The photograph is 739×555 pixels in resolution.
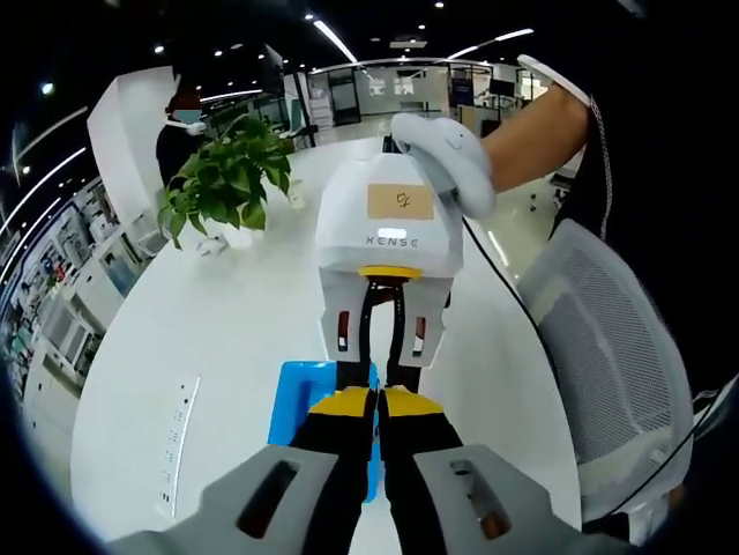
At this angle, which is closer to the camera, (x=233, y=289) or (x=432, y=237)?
(x=432, y=237)

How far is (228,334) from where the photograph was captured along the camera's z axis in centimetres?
39.5

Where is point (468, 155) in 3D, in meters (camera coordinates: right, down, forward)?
(0.038, -0.049, 0.084)

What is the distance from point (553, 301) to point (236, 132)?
760 millimetres

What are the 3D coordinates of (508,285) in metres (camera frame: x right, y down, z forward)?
(0.246, 0.011, 0.401)

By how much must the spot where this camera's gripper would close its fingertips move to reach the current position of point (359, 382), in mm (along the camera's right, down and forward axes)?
(-13, 11, 39)

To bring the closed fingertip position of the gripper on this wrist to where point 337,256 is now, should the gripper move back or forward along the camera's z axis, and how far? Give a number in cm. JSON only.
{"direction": "back", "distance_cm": 2.1}

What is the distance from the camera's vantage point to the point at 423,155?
9.5 cm

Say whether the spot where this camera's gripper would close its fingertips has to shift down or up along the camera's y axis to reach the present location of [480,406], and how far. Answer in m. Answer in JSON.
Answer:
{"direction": "down", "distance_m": 0.104}

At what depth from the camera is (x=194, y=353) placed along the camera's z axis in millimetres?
364

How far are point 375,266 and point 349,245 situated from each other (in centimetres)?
1.4

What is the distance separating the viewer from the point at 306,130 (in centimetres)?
146.5

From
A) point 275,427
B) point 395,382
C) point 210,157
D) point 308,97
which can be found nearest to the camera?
point 395,382

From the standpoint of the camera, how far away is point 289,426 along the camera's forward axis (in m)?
0.253

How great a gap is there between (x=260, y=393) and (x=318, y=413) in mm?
297

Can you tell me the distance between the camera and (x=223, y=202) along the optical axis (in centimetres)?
44.2

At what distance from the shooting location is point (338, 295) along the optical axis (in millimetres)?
155

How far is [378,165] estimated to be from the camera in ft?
0.312

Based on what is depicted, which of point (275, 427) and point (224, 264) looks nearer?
point (275, 427)

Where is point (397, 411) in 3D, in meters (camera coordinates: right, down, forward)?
(0.009, 0.051, 0.084)

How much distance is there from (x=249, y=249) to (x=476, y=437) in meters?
0.652

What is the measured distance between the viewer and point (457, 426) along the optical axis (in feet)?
0.814

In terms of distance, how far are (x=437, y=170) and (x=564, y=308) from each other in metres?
0.371

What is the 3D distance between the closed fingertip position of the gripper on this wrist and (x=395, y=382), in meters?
0.041

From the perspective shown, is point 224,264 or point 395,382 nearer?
point 395,382

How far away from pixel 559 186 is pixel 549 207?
45.1 centimetres

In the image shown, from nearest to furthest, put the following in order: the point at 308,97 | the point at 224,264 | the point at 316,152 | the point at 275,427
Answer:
the point at 275,427, the point at 224,264, the point at 316,152, the point at 308,97
